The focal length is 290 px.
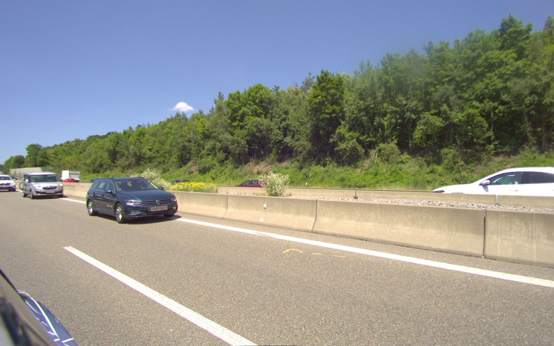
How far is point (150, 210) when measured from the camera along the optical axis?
9.69 metres

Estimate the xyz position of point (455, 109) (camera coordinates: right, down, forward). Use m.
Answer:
(20.17, -6.69, 31.71)

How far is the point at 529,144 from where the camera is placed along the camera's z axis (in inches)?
1126

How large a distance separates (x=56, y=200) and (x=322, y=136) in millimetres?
32281

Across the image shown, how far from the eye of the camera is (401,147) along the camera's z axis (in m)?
37.7

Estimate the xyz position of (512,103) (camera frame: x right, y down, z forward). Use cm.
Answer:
(2270, -628, 2733)

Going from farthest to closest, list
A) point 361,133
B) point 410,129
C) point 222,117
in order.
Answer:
point 222,117
point 361,133
point 410,129

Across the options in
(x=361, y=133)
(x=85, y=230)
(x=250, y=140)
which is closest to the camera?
(x=85, y=230)

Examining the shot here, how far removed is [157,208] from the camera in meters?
9.83

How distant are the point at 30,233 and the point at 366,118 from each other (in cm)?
3756

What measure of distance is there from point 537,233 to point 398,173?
95.0 ft

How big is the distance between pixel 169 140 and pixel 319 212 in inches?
2836

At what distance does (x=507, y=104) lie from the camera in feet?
98.9

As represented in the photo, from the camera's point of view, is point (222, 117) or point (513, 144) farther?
point (222, 117)

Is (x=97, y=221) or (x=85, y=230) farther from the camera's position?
(x=97, y=221)

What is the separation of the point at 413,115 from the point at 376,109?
6952 millimetres

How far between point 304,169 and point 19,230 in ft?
113

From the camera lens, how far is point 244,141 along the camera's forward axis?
52264 millimetres

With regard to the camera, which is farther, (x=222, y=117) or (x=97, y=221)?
(x=222, y=117)

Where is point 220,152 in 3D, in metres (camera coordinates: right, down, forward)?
(-10.20, -3.79, 56.33)

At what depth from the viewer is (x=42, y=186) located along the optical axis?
19379mm

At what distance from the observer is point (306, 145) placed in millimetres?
41198

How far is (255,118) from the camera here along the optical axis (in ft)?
172
